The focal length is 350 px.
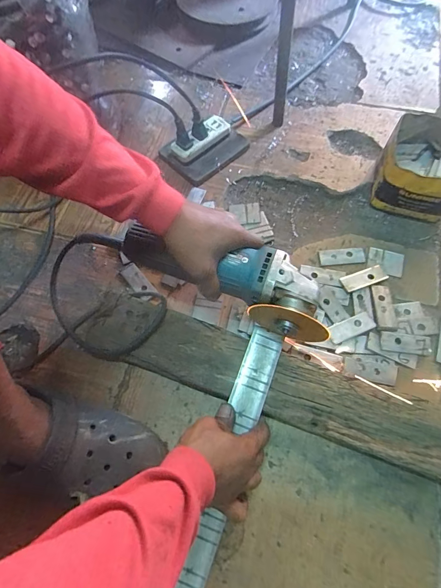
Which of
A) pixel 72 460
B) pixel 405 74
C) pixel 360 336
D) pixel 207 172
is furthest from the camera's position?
pixel 405 74

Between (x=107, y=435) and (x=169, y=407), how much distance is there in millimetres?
85

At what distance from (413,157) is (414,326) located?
0.259 meters

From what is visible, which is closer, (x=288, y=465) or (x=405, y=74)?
(x=288, y=465)

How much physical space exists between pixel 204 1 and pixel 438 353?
0.837 m

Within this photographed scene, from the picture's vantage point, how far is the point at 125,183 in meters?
0.331

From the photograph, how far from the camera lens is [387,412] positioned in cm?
39.5

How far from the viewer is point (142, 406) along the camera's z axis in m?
0.446

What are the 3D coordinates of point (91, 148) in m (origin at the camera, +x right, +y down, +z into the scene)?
(-0.115, -0.130, 0.310)

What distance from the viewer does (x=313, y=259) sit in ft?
1.728

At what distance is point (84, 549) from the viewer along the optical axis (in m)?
0.200

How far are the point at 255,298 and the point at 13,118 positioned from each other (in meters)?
0.276

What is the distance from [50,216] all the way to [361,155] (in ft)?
1.788

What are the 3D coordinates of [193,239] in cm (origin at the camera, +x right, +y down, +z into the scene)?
(-2.8, -5.7, 36.1)

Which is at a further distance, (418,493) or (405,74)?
(405,74)

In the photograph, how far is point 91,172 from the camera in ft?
1.049

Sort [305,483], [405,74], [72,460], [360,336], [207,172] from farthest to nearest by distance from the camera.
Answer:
[405,74] → [207,172] → [360,336] → [305,483] → [72,460]

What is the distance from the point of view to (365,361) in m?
0.449

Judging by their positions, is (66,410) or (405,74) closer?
(66,410)

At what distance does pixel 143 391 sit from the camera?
45.4 centimetres

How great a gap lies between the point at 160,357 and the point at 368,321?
281mm

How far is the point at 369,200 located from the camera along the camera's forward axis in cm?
57.6

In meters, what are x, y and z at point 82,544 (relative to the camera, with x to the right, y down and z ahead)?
(-0.081, 0.146, 0.204)
